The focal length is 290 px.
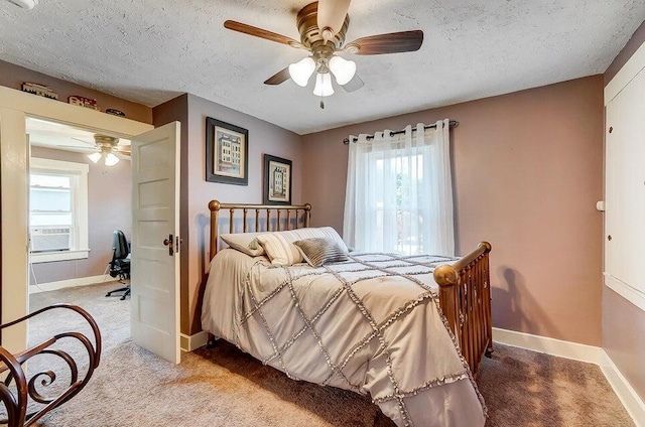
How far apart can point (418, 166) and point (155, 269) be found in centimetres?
263

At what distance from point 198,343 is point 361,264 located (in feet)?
5.43

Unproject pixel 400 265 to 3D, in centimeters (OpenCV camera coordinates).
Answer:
(59, 39, 219)

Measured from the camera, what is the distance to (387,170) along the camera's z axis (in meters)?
3.17

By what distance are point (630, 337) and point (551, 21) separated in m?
1.95

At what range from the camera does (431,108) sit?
2.96 meters

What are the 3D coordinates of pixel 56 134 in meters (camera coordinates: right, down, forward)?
(-3.51, -1.05, 3.81)

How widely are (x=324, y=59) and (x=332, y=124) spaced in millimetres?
1953

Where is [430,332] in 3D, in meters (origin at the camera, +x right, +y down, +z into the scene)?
(0.50, 0.56, 1.34)

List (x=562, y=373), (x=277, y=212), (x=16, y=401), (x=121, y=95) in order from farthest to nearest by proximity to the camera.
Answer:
(x=277, y=212)
(x=121, y=95)
(x=562, y=373)
(x=16, y=401)

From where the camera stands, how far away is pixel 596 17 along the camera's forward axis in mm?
1588

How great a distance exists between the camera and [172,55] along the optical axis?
1.98m

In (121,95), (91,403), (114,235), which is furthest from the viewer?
(114,235)

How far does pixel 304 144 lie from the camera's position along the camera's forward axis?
395cm

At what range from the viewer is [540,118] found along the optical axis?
8.06ft

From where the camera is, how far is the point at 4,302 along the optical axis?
199 centimetres

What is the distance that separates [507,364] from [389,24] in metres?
2.58

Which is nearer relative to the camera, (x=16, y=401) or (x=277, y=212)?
(x=16, y=401)

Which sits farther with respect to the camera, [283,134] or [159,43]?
[283,134]

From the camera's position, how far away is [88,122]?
2369mm

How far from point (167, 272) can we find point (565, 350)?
10.8 ft

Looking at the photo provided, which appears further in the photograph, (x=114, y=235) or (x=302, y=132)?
(x=114, y=235)

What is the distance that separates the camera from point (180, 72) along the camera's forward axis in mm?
2197
